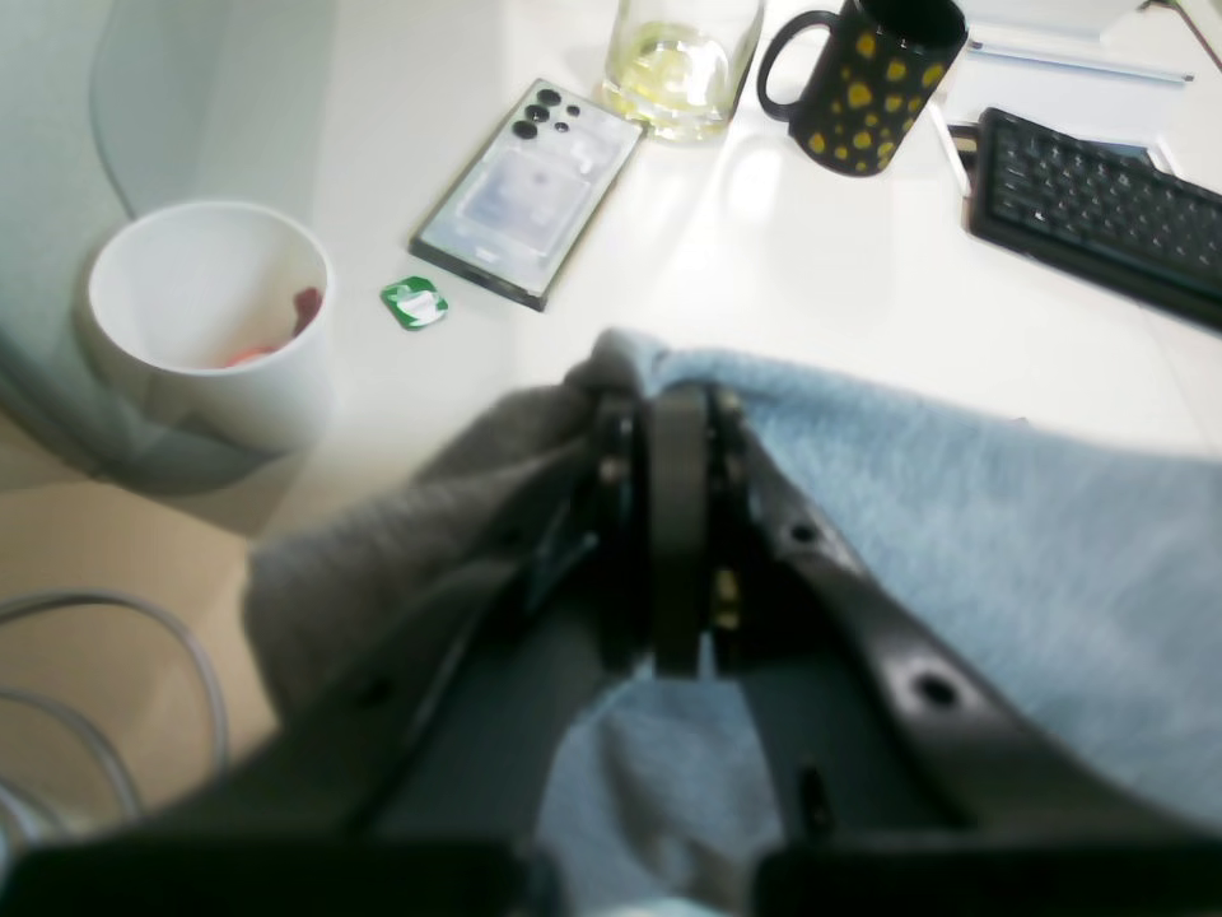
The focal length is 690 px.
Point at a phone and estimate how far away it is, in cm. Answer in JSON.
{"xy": [530, 190], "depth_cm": 41.6}
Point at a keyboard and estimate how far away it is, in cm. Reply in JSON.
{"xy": [1213, 254], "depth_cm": 52.2}
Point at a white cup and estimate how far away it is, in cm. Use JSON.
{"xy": [206, 319], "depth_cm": 29.2}
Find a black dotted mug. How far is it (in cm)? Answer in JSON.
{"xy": [867, 82], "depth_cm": 43.2}
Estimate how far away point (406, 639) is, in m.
0.068
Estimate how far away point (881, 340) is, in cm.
42.7
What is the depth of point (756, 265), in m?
0.432
